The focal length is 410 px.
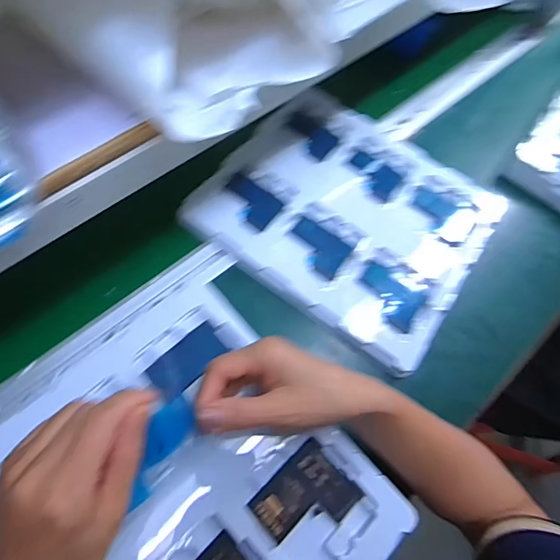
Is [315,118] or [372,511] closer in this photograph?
[372,511]

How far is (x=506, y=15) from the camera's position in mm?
740

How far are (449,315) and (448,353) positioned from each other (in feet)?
0.15

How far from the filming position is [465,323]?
49.5 cm

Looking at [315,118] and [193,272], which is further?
[315,118]

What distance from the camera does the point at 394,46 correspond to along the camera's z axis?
61.4 centimetres

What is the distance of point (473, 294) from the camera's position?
19.97 inches

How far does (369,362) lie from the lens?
1.571 feet

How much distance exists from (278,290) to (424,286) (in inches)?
6.85

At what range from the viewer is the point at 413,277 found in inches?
19.84

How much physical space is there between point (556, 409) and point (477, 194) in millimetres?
392

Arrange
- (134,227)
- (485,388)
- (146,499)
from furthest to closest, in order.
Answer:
(134,227) > (485,388) > (146,499)

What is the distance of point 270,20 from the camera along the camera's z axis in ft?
1.04

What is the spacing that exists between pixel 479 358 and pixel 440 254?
0.13 m

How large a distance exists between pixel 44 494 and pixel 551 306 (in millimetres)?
557

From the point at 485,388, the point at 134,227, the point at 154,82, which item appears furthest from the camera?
the point at 134,227

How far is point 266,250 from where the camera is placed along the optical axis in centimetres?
48.6

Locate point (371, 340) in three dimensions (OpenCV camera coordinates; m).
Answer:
(0.098, 0.064, 0.467)

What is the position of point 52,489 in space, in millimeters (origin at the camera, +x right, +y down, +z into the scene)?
(-113, 103, 197)

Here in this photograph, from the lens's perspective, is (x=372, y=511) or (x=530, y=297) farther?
(x=530, y=297)

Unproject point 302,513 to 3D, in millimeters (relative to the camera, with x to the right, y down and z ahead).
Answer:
(16, 188, 346)

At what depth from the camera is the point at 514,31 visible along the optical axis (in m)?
0.73

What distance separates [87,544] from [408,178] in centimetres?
51.2
